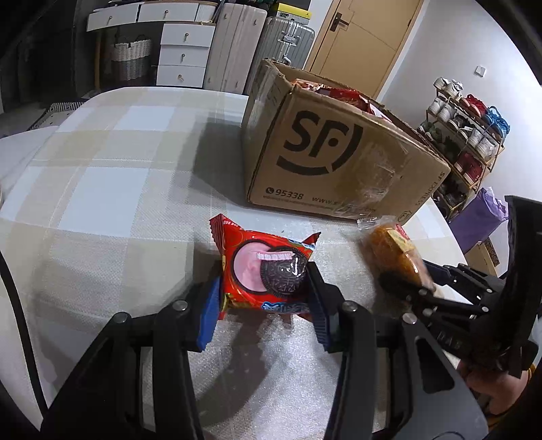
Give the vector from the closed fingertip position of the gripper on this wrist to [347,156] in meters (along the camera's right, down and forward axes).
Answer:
(0.070, -0.085, 0.032)

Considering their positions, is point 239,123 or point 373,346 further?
point 239,123

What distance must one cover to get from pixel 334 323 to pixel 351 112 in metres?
0.139

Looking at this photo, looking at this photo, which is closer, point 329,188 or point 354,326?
point 354,326

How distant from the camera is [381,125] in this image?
0.139 metres

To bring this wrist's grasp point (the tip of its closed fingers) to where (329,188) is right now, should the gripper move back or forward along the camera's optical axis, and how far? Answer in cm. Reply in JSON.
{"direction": "forward", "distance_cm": 5.9}

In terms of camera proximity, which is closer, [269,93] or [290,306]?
[290,306]

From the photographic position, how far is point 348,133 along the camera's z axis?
14.6cm

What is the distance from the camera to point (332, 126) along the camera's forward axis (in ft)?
0.463

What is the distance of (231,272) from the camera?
104 mm

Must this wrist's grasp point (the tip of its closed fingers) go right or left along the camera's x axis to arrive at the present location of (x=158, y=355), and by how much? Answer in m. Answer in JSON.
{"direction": "left", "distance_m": 0.033}

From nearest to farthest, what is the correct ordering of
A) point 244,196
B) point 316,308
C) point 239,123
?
point 316,308, point 244,196, point 239,123

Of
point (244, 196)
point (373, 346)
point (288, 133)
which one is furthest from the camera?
point (244, 196)

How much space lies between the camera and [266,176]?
17.5 cm

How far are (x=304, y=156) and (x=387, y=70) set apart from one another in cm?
328.8

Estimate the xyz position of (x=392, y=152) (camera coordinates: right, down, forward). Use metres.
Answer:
(0.115, -0.057, 0.158)

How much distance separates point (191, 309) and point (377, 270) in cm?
19.6

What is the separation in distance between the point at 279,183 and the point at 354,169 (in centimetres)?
7.0

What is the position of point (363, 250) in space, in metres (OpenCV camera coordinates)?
(0.107, 0.039, 0.208)

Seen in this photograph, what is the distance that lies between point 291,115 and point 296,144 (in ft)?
0.083

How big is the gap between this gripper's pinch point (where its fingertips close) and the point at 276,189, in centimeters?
8.2

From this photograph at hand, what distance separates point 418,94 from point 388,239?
2.981m

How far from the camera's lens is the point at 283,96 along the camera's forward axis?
0.425 ft

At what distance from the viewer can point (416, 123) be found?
76.75 inches

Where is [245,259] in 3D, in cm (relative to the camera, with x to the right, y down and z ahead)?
(-1.1, 2.4, 10.9)

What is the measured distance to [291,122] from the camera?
0.458ft

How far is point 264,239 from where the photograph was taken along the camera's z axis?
0.379ft
